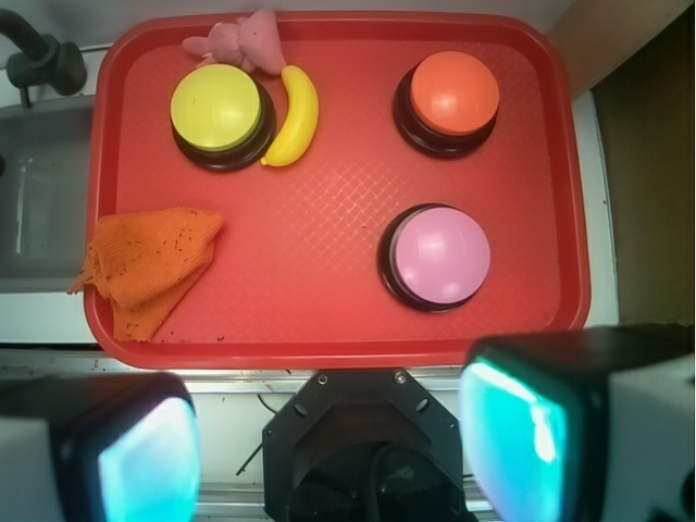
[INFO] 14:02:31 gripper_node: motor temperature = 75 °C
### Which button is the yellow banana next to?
The banana is next to the yellow-green button.

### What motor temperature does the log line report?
75 °C

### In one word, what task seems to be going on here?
Manipulation

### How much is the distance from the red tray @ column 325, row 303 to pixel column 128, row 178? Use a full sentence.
The direct distance between the red tray @ column 325, row 303 and pixel column 128, row 178 works out to 19.6 centimeters.

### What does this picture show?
A robot gripper's view of a red tray holding three coloured round buttons, a toy banana, a pink soft toy and an orange cloth.

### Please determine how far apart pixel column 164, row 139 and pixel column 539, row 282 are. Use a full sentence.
The segment joining pixel column 164, row 139 and pixel column 539, row 282 has a length of 33.9 centimeters.

